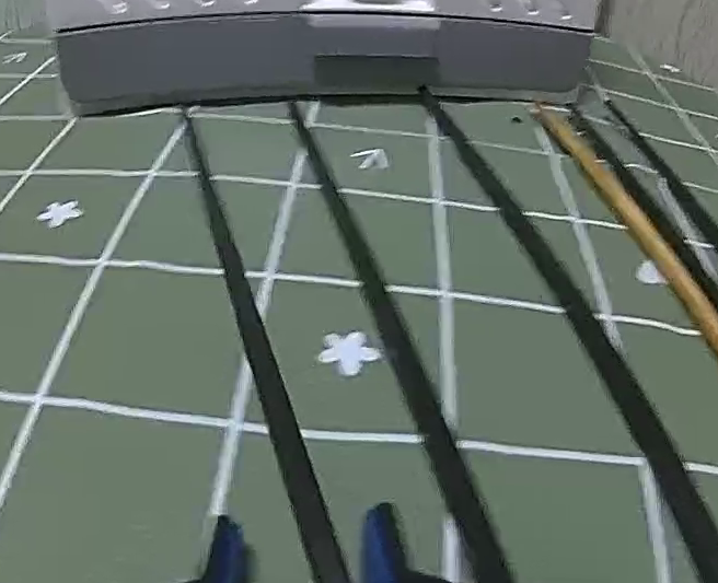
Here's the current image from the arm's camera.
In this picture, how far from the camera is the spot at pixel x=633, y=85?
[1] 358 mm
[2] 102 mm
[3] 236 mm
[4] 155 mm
1
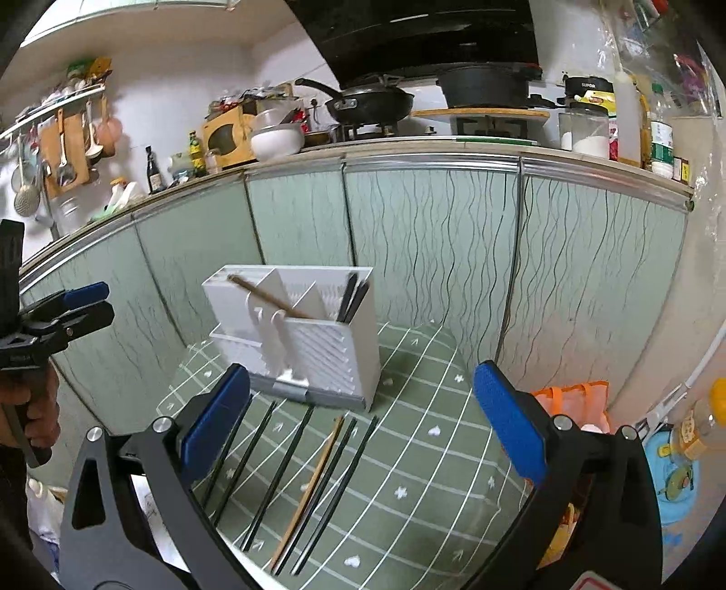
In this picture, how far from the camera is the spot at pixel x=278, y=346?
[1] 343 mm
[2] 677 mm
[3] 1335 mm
1
